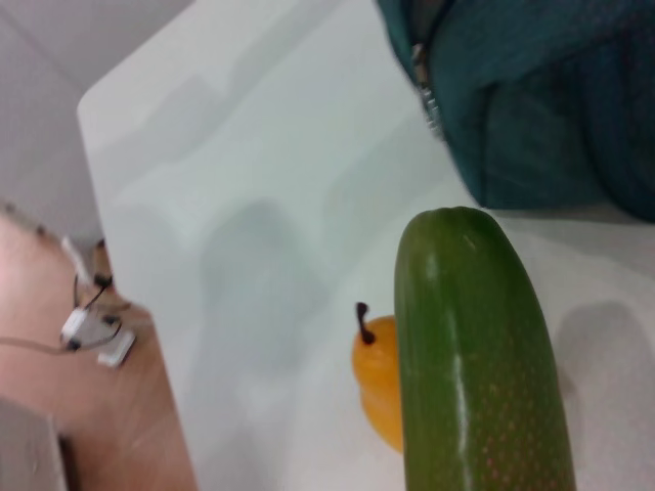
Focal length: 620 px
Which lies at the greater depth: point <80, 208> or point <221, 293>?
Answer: Point <80, 208>
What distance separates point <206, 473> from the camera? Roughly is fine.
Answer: Approximately 369mm
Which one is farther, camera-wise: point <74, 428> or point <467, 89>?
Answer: Point <74, 428>
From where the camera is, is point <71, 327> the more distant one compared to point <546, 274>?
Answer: Yes
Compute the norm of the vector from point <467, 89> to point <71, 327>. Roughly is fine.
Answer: Approximately 1671mm
